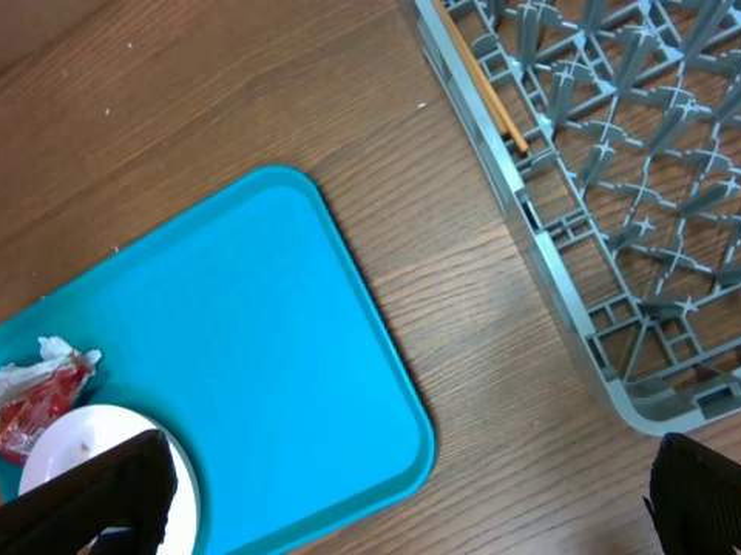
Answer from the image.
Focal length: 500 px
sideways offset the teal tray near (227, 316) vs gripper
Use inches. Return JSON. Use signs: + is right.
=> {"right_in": -6.6}
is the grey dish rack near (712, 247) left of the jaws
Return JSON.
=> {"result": false}
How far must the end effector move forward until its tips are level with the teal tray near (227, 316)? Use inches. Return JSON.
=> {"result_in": 12.7}
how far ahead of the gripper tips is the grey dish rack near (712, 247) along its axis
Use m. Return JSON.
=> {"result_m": 0.272}
